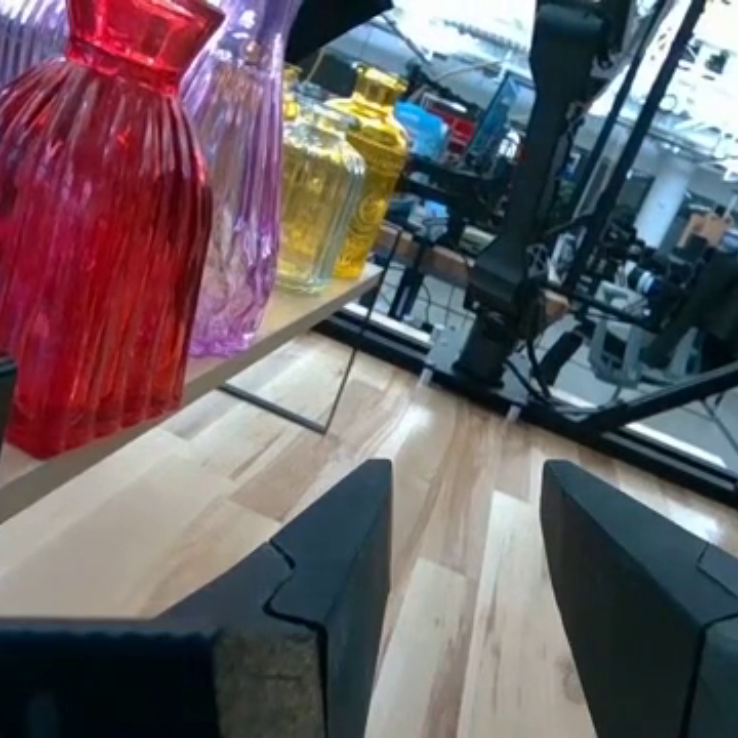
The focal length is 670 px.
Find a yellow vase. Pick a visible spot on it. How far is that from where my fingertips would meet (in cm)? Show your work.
Where the fingertips would meet: at (477, 490), depth: about 11.0 cm
Yellow vase: at (378, 136), depth: about 39.0 cm
Ahead = object depth - fingertip depth = 39.0 - 11.0 = 28.0 cm
Right of the fingertips: about -3.2 cm
Down from the fingertips: about -15.9 cm
Distance = sqrt(ahead^2 + right^2 + down^2) = sqrt(28.0^2 + (-3.2)^2 + (-15.9)^2) = 32.4 cm
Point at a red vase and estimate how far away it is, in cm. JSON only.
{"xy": [64, 267], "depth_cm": 15.3}
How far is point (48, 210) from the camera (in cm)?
15.1
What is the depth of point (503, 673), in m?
0.367
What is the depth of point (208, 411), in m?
0.516
